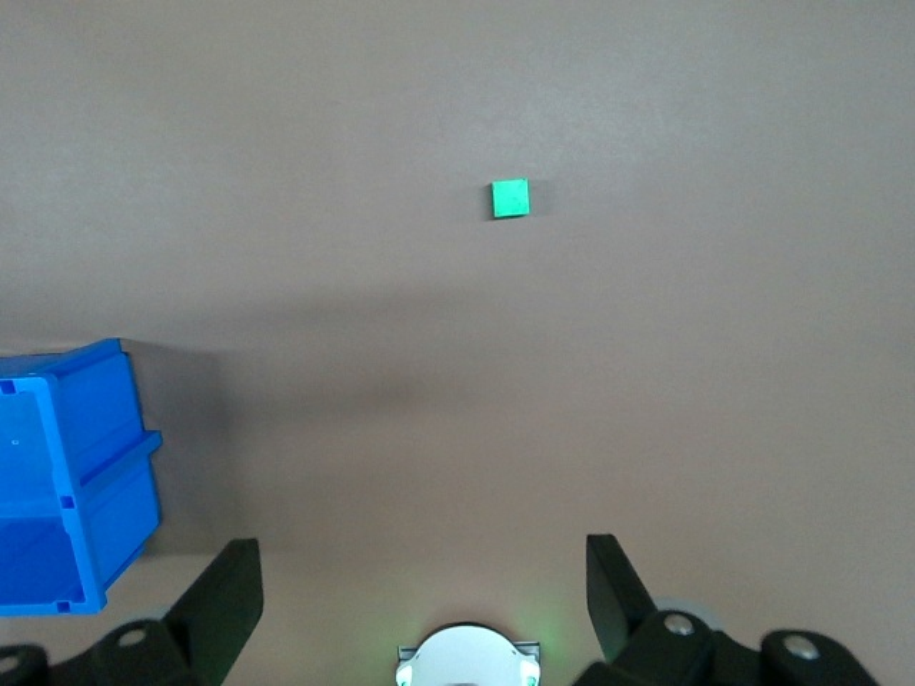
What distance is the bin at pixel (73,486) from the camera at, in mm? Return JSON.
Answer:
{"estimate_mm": 516}
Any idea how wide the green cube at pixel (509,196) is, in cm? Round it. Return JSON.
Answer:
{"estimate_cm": 4}
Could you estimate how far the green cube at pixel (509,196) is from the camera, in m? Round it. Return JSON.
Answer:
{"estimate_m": 0.55}
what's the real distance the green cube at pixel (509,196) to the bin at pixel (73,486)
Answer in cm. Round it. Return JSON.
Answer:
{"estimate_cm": 50}
